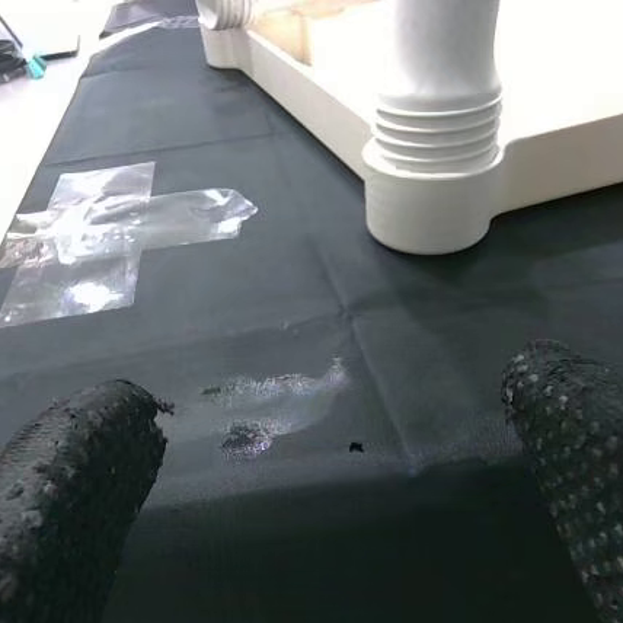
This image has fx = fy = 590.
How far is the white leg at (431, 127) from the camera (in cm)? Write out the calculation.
Real size ≈ 4.2 cm
Edge pixels: (373, 127), (497, 127)
Apparent size = 497 - 373 = 124 px
Distance = focal length · real size / apparent size = 590 · 4.2 / 124 = 20.0 cm
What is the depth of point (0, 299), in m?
0.23
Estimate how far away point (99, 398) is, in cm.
8.6
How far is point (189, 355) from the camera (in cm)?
19.7
